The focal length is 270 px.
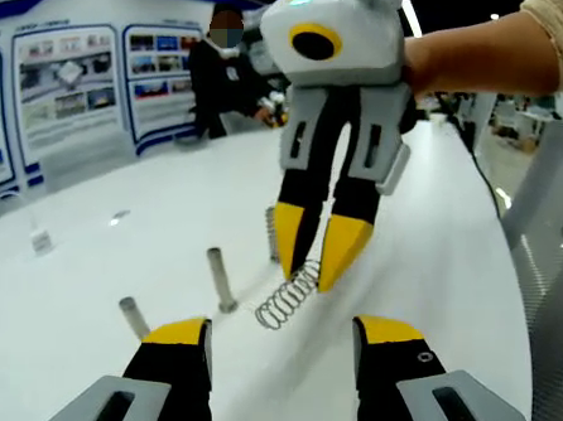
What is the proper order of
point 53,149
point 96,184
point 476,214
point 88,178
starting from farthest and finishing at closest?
point 53,149, point 88,178, point 96,184, point 476,214

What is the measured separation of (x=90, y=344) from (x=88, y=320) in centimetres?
3.5

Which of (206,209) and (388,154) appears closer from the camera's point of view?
(388,154)

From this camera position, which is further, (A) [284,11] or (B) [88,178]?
(B) [88,178]

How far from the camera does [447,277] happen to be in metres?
0.210

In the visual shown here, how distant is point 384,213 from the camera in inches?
13.81

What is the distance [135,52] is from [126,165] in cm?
147.0

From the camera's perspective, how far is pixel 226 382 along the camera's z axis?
14.6 centimetres

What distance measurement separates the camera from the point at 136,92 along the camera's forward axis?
1849mm

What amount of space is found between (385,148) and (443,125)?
4.299ft

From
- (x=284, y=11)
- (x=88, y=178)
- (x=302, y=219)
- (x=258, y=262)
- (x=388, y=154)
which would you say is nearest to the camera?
(x=284, y=11)

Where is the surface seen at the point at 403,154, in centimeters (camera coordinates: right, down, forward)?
(6.8, -3.0, 13.6)

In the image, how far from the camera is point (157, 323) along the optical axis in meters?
0.198

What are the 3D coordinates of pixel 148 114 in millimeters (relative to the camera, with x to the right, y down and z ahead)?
(-1146, -817, 1987)

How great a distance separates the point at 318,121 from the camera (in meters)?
0.159

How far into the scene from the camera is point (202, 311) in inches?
8.36

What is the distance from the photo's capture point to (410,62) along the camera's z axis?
0.153 m

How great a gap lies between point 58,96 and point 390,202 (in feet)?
7.055

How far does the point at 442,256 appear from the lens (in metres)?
0.241

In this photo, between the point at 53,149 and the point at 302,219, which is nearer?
the point at 302,219

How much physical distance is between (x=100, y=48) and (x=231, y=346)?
91.44 inches

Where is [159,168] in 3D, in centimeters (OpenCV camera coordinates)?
(-40.3, -13.6, 81.2)

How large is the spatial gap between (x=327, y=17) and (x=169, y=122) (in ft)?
7.981
